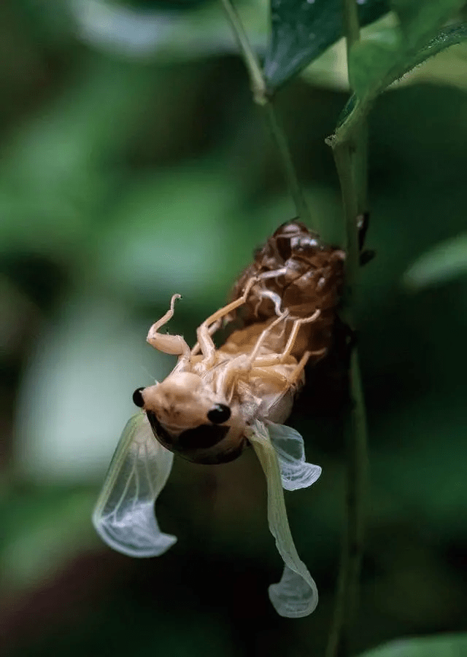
Please give distance of the cicada nymph shell @ (x=295, y=285) from point (x=311, y=354). [centimeters] 1.0 cm.
How much distance separates the camera from point (x=267, y=386)? [centimeters] 17.9 cm.
Need depth of the cicada nymph shell @ (x=295, y=285) from the camera. [centimeters] 18.3 cm.
Does point (x=311, y=354) sit beyond the 30 cm mark from the camera? Return a boolean. False
